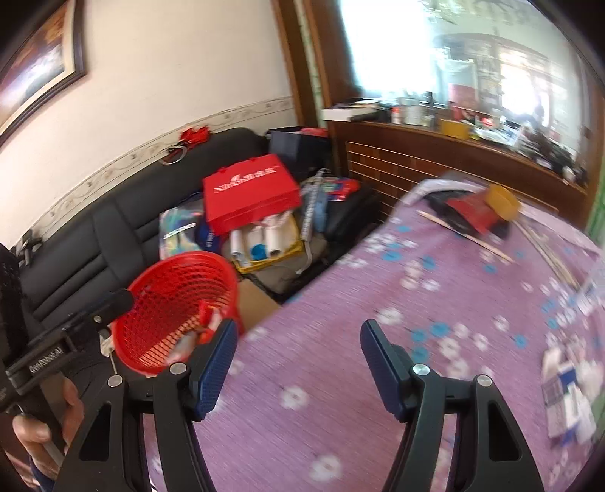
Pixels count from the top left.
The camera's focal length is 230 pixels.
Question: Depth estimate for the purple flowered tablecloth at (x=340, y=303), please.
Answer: That's 27.1 cm.

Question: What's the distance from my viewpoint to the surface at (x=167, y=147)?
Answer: I'd say 102.1 cm.

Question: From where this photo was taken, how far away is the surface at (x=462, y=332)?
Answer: Depth: 20.6 cm.

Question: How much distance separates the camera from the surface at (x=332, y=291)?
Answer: Approximately 28.6 cm.

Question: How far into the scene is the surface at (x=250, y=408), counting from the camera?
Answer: 18.9 cm.

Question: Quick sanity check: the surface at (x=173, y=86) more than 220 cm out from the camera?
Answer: no

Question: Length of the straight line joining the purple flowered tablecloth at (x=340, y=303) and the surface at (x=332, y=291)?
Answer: I get 2.1 cm.

